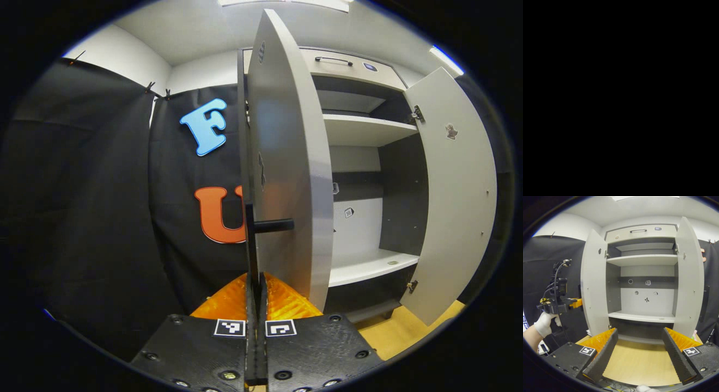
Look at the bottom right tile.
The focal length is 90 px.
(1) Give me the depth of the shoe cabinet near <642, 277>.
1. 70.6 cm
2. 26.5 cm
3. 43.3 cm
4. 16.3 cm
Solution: 1.
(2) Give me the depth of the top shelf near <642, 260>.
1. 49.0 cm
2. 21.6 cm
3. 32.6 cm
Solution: 1.
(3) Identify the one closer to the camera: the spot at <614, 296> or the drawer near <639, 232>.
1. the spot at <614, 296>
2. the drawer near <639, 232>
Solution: 2.
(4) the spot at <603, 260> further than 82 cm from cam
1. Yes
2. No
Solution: 2.
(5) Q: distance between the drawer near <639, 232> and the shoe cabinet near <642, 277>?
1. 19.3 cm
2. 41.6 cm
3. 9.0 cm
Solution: 2.
